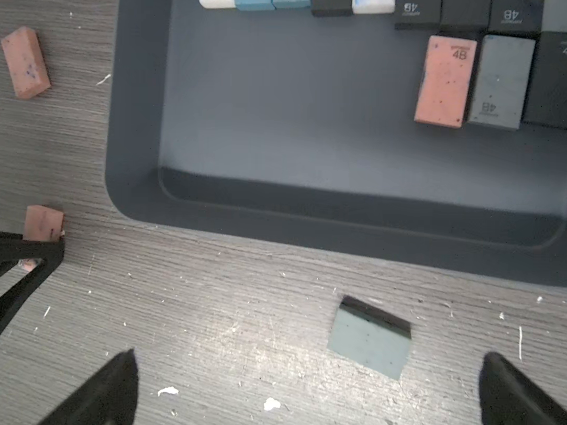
Getting the TCP in line with the pink eraser at (x=448, y=51) takes 7.1 centimeters right and 5.5 centimeters up.
Looking down the gripper's axis, the fingertips are behind the pink eraser at (x=448, y=51) by 13.6 centimeters.
